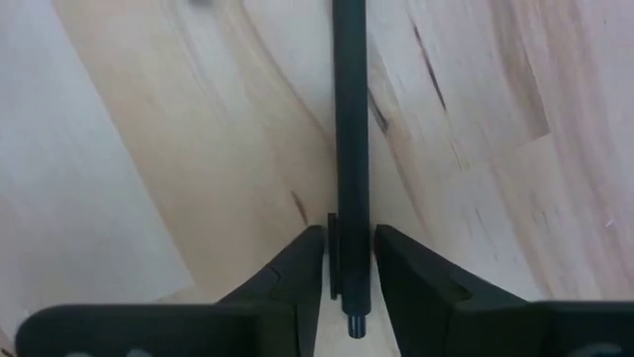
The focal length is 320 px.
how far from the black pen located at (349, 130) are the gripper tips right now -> 39 millimetres.
